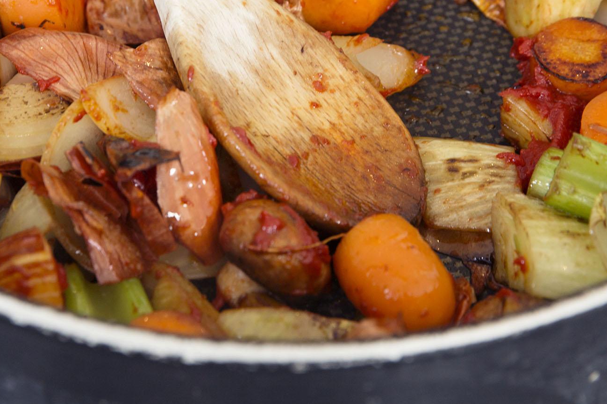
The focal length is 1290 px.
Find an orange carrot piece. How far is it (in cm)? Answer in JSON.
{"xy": [394, 273], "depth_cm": 35.0}
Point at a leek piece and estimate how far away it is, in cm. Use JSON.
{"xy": [542, 248], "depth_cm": 36.2}
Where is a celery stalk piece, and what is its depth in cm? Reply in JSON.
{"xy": [588, 175], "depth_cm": 37.8}
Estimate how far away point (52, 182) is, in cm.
35.2
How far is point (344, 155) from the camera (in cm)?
39.4
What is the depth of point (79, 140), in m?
0.384
